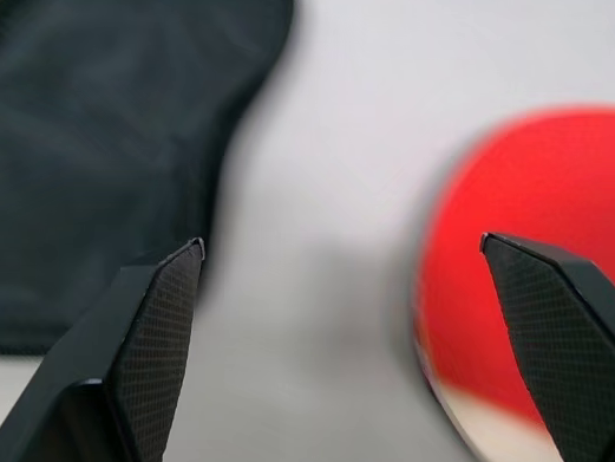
Does the surface at x=318, y=382 fall at a range of less than 8 cm from the camera? Answer in JSON. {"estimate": false}
Please tell me the depth of the surface at x=155, y=381 as seen from the camera. Report lengths in cm. Answer in JSON. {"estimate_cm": 7}
Determine the distance from the surface at x=320, y=287 to the surface at x=210, y=192. Report lengths in cm. Answer in JSON. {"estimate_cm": 6}
Which lies at the greater depth: the surface at x=210, y=192 or the surface at x=541, y=321? Answer in JSON. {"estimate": "surface at x=210, y=192"}
